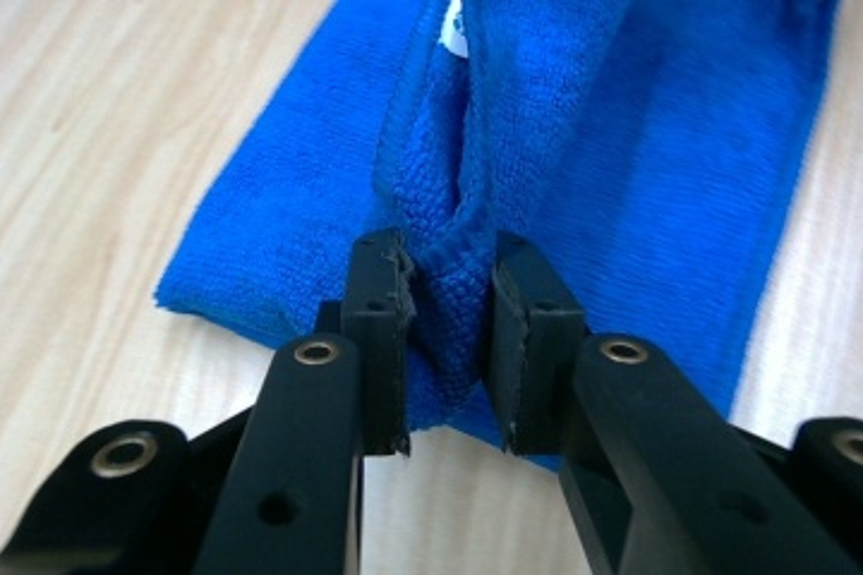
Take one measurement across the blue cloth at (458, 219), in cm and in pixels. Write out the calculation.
Physical span ≈ 17.2 cm
Endpoints: (195, 219), (785, 219)
Span in the image = 785 - 195 = 590 px
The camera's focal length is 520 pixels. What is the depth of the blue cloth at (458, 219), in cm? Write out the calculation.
Distance = focal length × physical span / span in the image = 520 × 17.2 / 590 = 15.2 cm
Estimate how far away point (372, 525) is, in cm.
13.0
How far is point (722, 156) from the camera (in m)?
0.144
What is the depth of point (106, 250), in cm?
18.8
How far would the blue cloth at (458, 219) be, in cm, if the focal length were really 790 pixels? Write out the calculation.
Distance = focal length × physical span / span in the image = 790 × 17.2 / 590 = 23.0 cm
